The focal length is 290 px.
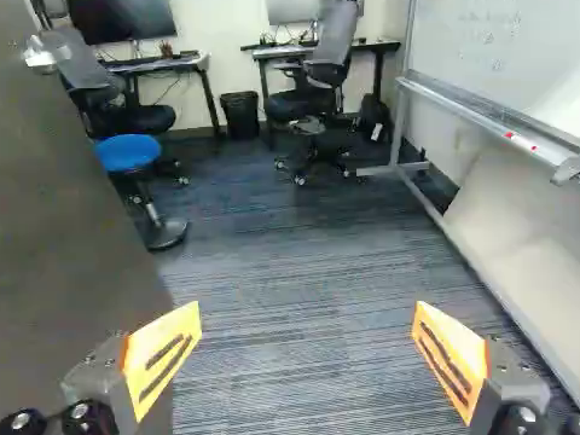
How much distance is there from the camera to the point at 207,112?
319.0 centimetres

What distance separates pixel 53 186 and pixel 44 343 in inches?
13.80

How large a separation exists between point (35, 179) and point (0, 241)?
191 mm

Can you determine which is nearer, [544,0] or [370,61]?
[544,0]

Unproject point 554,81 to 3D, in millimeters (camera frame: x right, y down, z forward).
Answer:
(731, -376, 796)

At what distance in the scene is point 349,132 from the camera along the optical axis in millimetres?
3007

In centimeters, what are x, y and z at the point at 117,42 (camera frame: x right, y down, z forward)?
(-154.9, -156.2, 278.2)

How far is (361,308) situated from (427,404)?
16.59 inches

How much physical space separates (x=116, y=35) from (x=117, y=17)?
13.9cm

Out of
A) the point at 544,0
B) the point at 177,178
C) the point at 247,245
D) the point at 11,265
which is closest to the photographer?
the point at 11,265

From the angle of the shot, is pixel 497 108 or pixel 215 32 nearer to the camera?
pixel 497 108

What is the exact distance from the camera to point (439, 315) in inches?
5.99

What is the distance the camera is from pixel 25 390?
0.412 metres

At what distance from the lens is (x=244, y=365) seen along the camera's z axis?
1.029 metres

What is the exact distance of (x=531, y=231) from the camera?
3.356ft

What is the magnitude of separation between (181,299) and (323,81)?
5.701 ft

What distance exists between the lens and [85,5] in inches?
97.36

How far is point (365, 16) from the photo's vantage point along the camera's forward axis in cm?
282.3

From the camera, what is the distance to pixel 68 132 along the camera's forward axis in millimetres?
798

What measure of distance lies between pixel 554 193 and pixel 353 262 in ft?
2.664

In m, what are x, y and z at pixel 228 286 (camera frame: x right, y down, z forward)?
(-0.295, 0.340, 1.375)

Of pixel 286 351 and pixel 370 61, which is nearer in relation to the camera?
pixel 286 351

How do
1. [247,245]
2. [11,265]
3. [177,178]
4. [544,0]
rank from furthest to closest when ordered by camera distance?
[177,178] > [247,245] > [544,0] > [11,265]
